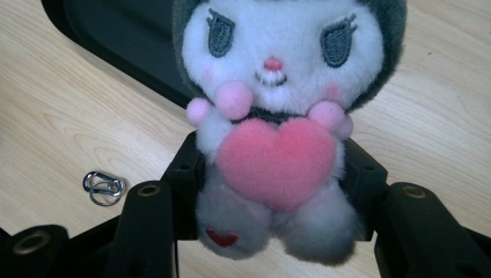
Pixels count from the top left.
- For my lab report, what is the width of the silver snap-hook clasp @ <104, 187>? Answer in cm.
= 4.5
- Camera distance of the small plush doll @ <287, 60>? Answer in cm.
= 6.6
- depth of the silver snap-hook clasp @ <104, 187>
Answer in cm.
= 27.0
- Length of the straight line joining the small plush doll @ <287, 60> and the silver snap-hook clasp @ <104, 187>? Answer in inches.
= 10.6
